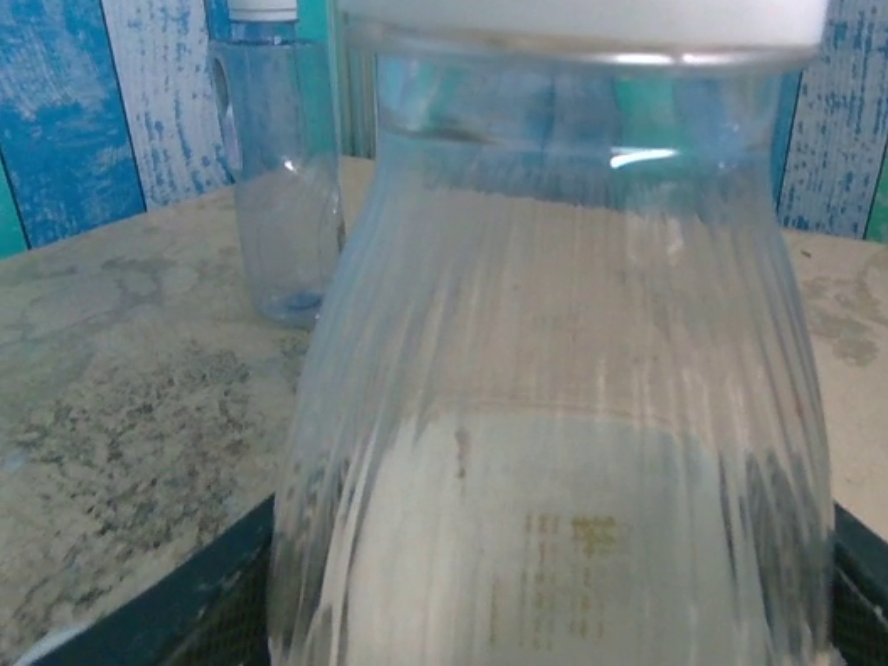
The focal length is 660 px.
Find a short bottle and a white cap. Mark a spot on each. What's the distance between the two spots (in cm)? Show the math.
Short bottle: pixel (270, 75), depth ≈ 31.8 cm
White cap: pixel (255, 0), depth ≈ 31.0 cm
Gap in the image plane ≈ 3.3 cm
Depth gap = 31.8 − 31.0 = 0.8 cm
Straight-line distance = √(gap in the image plane² + depth gap²) = √(3.3² + 0.8²) = 3.4 cm
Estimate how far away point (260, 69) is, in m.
0.32
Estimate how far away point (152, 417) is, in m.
0.29
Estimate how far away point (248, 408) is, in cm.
30.3
